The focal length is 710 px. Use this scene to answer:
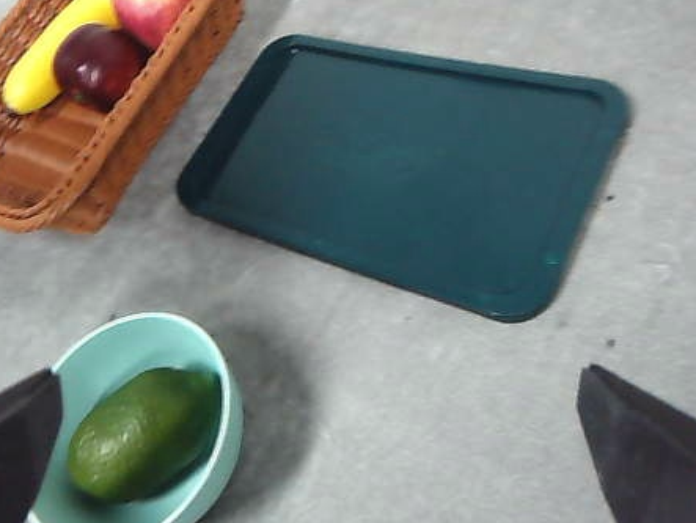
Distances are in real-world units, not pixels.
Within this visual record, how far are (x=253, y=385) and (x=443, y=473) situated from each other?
0.389 ft

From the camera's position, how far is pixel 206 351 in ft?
1.220

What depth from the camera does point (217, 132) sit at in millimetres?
506

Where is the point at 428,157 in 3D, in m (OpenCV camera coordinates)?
(0.050, -0.065, 0.443)

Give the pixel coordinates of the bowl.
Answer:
(121,344)

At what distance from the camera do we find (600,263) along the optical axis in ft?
1.251

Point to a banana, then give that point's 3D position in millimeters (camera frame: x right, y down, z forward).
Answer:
(35, 74), at (-240, -144, 530)

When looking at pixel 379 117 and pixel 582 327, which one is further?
pixel 379 117

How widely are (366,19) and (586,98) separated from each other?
18.3 centimetres

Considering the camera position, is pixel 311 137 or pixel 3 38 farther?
pixel 3 38

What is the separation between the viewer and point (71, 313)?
0.473 m

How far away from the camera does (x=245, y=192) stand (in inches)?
18.68

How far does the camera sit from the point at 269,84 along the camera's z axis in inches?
20.44

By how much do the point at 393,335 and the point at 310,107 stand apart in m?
0.187

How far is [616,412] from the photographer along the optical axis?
11.0 cm

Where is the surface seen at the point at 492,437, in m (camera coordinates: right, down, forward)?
(0.070, 0.086, 0.355)

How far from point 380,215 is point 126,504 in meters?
0.214

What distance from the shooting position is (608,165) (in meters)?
0.407

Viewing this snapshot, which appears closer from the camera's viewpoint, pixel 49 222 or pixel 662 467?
pixel 662 467
